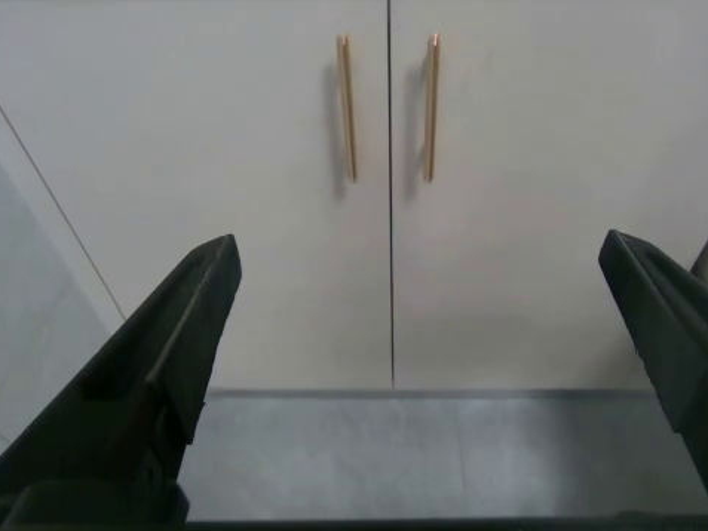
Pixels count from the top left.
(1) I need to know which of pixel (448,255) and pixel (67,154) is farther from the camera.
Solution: Pixel (448,255)
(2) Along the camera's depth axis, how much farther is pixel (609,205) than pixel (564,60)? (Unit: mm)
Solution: Approximately 120 mm
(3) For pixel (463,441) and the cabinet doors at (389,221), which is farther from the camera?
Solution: Pixel (463,441)
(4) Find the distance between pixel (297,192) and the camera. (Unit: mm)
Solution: Approximately 589 mm
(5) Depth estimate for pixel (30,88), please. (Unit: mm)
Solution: Approximately 512 mm
